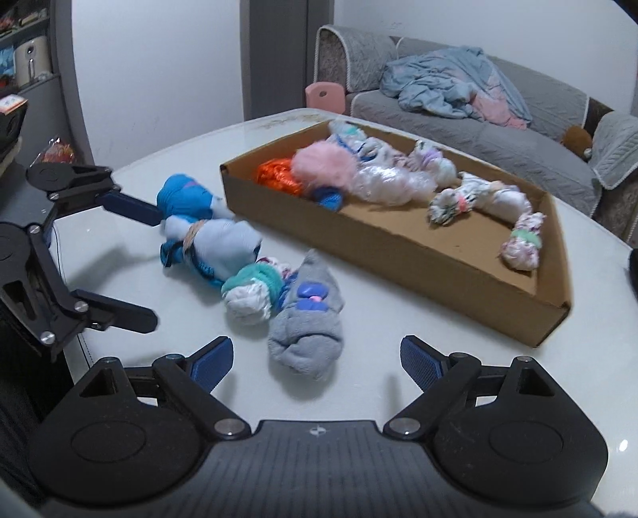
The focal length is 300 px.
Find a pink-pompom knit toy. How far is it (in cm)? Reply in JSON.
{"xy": [322, 164], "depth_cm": 27.9}
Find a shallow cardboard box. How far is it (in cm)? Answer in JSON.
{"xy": [453, 265], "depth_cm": 18.9}
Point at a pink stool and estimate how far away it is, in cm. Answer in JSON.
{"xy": [326, 96], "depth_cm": 110.5}
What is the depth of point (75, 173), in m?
0.167
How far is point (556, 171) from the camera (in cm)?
79.0
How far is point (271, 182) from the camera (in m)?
0.291
